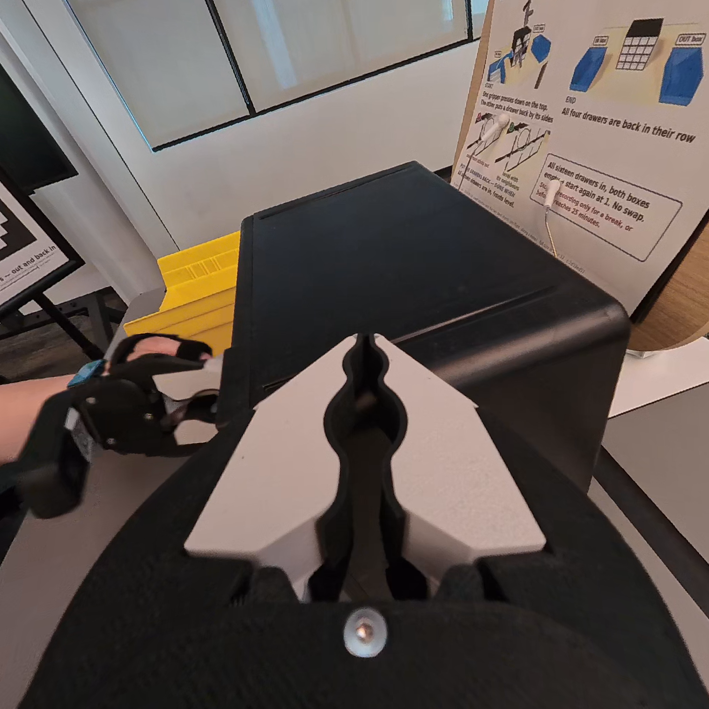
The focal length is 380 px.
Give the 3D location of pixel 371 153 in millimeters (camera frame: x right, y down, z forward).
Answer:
(136, -1461, 2818)

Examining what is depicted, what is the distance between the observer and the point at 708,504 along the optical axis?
0.26 metres

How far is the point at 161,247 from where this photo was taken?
2.75 metres

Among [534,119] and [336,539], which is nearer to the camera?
[336,539]

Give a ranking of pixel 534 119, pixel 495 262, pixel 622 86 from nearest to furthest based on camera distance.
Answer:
pixel 495 262, pixel 622 86, pixel 534 119

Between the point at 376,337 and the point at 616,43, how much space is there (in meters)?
0.26

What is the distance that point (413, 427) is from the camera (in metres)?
0.09

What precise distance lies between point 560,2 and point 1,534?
35.89 inches

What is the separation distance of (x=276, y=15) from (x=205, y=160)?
36.92 inches

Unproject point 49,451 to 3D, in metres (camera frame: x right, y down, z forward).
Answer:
(-0.195, 0.063, 0.249)

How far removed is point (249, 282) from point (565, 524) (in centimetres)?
21.1

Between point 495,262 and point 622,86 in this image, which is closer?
point 495,262

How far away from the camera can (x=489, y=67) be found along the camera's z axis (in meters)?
0.36

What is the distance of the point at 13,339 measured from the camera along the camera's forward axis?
2837mm

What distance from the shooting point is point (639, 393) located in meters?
0.34

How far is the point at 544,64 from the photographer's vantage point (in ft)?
0.95

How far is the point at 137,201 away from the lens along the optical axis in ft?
8.60
